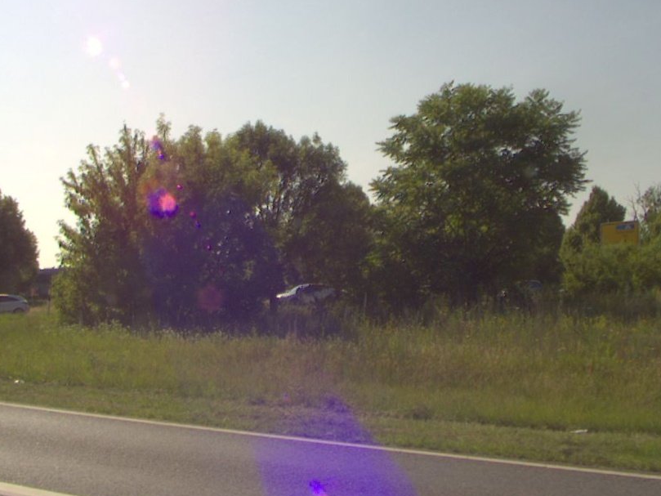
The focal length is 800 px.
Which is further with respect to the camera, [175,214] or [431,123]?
[431,123]

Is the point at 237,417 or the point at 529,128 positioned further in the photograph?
the point at 529,128

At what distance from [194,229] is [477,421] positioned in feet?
57.1

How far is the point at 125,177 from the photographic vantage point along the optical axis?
1090 inches

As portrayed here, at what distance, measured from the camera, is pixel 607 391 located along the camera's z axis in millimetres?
11974

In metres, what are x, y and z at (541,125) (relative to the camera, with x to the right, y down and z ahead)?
(8.78, -4.94, 35.70)

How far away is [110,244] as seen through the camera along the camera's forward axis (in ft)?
88.5

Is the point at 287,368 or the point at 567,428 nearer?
the point at 567,428

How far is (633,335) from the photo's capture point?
74.7 feet

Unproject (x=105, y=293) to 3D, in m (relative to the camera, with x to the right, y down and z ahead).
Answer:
(-8.01, 1.54, 27.75)

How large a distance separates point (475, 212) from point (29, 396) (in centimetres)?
2476

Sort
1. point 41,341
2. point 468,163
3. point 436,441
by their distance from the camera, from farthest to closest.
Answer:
1. point 468,163
2. point 41,341
3. point 436,441

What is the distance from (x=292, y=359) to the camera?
1492cm

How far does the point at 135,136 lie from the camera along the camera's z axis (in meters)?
27.2

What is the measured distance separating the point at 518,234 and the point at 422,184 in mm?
4703

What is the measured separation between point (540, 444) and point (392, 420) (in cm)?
240

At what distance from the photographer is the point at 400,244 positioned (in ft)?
107

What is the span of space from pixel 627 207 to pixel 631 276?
152 feet

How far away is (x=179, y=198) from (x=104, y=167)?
281cm

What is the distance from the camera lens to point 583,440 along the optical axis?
9.13 m

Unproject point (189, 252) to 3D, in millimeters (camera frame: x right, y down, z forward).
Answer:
(-4776, 129, 26700)

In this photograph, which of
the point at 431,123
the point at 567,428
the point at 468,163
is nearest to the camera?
the point at 567,428

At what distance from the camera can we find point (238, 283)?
88.9 ft
